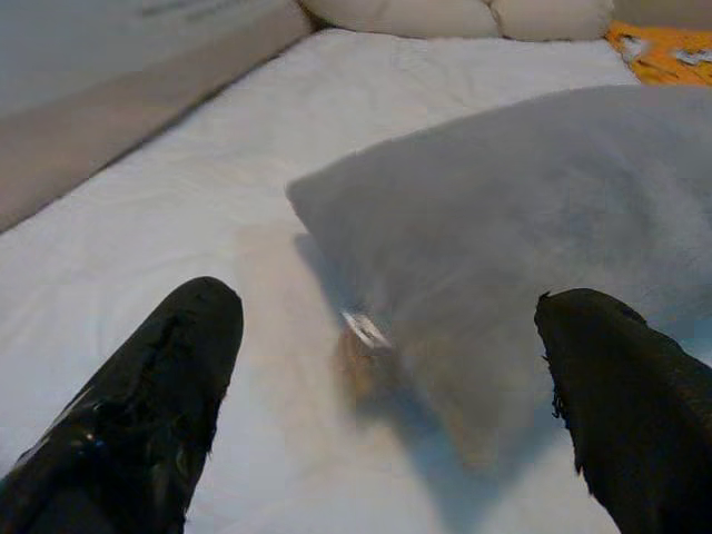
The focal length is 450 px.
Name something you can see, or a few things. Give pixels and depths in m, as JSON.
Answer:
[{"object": "small tag", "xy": [362, 329], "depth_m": 0.252}]

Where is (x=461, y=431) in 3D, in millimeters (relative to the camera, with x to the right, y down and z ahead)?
(47, 71, 199)

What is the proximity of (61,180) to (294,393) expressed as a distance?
15.13 inches

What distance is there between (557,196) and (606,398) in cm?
17.3

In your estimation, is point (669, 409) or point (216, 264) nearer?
point (669, 409)

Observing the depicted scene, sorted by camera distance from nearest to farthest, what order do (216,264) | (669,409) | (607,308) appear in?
(669,409), (607,308), (216,264)

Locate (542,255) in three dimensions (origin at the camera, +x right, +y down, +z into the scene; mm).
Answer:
(89, -5, 215)

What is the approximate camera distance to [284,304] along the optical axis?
0.371m

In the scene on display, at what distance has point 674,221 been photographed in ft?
0.779

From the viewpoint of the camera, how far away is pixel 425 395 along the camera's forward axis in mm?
214

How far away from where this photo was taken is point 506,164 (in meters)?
0.246

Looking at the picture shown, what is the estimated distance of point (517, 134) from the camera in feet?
0.880

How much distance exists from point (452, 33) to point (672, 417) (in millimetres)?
1123

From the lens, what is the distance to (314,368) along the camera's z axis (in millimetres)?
323

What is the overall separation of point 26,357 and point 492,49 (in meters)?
0.971

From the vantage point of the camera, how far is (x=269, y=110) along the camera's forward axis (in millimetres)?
699

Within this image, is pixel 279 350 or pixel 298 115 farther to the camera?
pixel 298 115

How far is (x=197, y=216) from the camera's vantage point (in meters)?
0.471
